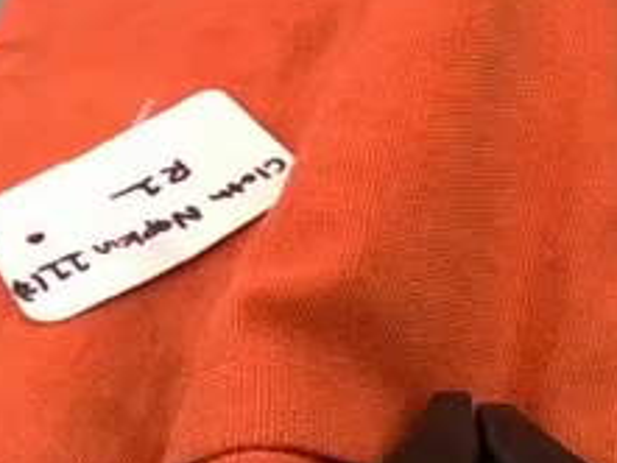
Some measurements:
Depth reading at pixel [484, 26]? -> 13.6 cm
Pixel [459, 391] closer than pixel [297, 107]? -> yes
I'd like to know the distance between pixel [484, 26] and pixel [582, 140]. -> 2.3 cm
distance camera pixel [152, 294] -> 13.8 cm
